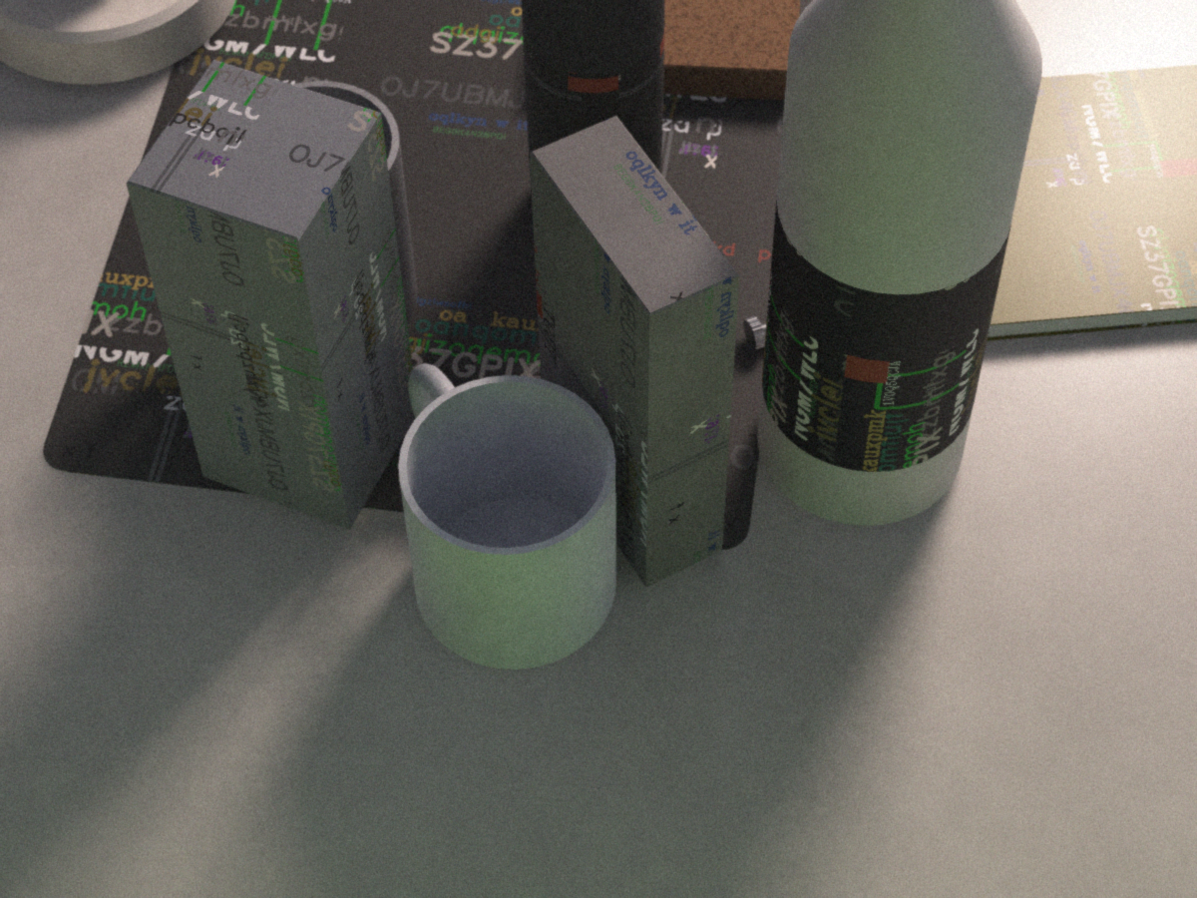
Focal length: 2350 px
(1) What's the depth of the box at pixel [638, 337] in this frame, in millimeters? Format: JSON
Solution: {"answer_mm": 838}
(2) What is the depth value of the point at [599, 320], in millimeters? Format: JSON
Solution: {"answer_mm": 871}
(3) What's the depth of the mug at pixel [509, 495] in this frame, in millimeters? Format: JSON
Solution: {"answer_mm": 986}
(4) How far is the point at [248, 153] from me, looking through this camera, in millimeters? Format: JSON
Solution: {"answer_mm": 852}
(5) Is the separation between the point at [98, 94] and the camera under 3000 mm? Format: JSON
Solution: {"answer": true}
